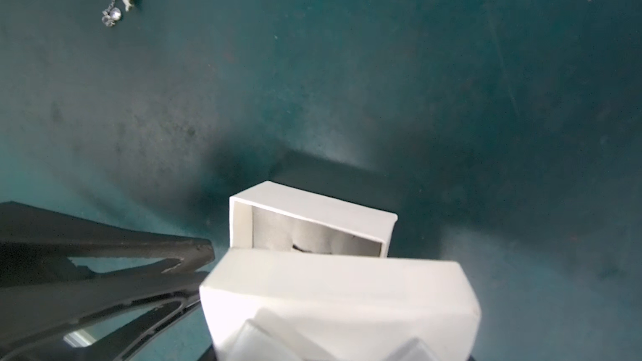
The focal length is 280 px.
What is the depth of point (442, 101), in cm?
12.1
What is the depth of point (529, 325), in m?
0.130
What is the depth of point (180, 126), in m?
0.170
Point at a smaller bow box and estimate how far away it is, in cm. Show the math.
Location: (342, 337)
Opposite edges: (213, 343), (466, 360)
Apparent size = √((466 − 213)² + (360 − 343)²) = 254 px
Real size ≈ 6.2 cm
Depth = focal length × real size / apparent size = 280 × 6.2 / 254 = 6.8 cm
